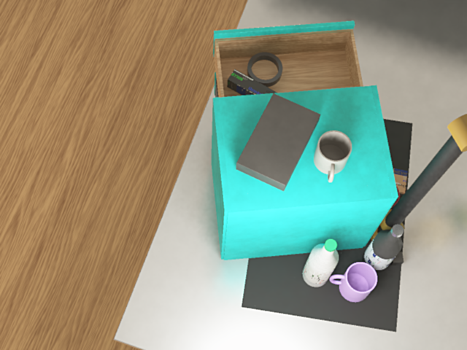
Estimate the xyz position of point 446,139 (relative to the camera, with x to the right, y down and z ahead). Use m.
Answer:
(0.667, -0.111, 2.512)

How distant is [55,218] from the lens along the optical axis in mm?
3144

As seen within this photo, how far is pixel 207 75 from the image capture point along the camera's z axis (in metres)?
3.401

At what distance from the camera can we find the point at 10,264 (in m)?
3.071

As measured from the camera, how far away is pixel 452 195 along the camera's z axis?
2445 mm

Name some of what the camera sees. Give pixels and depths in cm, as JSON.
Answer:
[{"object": "mug", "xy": [357, 281], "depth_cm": 232.9}, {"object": "bottle", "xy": [384, 249], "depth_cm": 215.7}]

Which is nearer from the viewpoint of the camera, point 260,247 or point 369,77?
point 260,247

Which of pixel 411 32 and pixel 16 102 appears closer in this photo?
pixel 411 32

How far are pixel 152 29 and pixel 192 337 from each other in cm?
165.0

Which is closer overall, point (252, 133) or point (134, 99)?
point (252, 133)

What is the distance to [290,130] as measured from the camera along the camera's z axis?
1980 mm

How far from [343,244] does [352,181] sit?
1.257ft

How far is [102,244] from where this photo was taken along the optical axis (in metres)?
3.112

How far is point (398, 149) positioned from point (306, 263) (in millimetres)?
500

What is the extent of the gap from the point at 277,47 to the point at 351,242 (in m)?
0.594

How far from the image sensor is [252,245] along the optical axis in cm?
222.6

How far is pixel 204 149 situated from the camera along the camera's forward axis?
247.0 centimetres

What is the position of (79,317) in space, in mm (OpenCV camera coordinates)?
(-576, 535, 3006)
